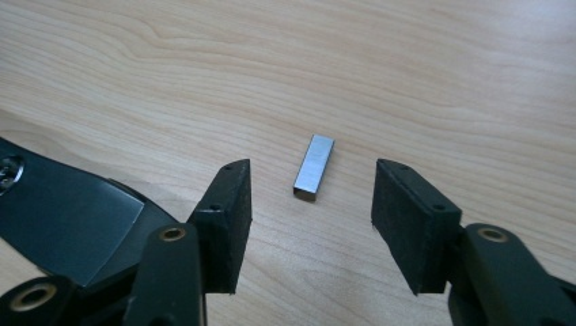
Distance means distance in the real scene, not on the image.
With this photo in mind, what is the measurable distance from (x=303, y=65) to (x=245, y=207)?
14.7cm

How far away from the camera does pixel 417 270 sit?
0.243 feet

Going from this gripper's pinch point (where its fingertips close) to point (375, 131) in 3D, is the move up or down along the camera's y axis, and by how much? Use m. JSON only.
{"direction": "up", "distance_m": 0.026}

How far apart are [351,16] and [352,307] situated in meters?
0.210

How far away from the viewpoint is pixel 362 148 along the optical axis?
0.568 feet

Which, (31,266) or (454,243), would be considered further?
(31,266)

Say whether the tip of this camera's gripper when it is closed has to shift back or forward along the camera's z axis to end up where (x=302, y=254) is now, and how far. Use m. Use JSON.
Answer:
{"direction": "forward", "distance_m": 0.032}

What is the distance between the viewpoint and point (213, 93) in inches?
7.87

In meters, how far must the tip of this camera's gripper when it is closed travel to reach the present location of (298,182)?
0.041

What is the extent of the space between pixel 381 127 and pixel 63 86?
0.727ft

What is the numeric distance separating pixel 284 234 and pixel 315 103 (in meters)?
0.087

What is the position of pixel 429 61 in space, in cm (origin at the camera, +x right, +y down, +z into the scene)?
(10.0, -7.1, 20.7)

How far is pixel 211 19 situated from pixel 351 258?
0.212 m

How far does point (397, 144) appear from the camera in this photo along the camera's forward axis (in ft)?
0.569

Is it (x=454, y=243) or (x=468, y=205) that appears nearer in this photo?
(x=454, y=243)

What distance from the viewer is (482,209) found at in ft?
0.497

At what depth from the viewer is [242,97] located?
197 mm

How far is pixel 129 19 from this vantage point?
0.804ft

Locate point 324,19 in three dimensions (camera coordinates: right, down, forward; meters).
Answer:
(0.029, -0.114, 0.234)

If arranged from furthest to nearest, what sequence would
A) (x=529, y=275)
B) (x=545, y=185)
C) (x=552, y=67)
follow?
1. (x=552, y=67)
2. (x=545, y=185)
3. (x=529, y=275)

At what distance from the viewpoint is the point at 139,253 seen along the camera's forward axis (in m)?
0.132

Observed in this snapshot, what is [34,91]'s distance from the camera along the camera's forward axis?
0.681ft

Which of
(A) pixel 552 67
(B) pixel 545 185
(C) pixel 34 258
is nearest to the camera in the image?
(C) pixel 34 258

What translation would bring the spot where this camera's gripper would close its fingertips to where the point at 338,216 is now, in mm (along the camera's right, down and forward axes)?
(18, 21, 41)

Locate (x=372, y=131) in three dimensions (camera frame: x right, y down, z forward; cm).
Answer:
(5.2, -1.9, 17.9)

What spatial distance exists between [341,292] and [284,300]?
0.026 meters

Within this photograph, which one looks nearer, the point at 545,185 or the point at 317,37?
the point at 545,185
